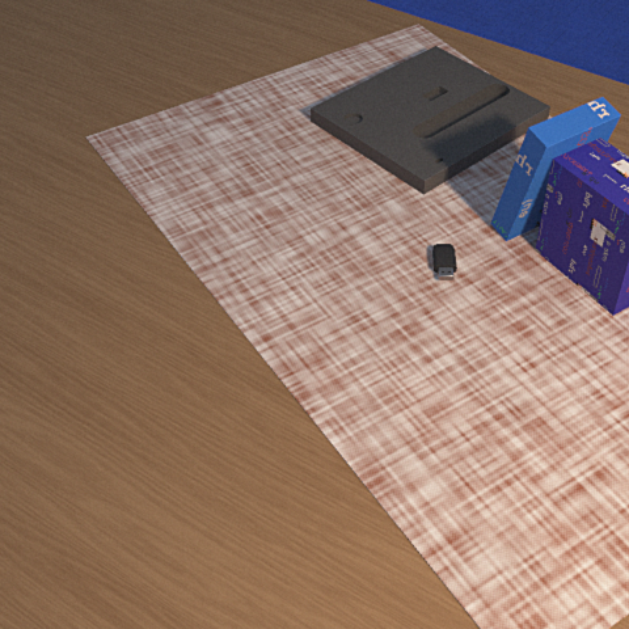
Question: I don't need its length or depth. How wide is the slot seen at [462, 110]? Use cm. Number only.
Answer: 2.4

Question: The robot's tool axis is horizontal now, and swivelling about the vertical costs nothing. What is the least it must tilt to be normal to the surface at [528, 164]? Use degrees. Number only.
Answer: 0

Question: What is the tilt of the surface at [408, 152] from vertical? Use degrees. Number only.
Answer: 90

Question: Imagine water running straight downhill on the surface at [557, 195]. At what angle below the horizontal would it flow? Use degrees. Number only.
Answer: 90

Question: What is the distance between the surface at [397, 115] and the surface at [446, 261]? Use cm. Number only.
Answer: 21.9

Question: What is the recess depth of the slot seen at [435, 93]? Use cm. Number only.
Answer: 0.7

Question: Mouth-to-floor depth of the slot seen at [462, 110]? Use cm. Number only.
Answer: 1.4

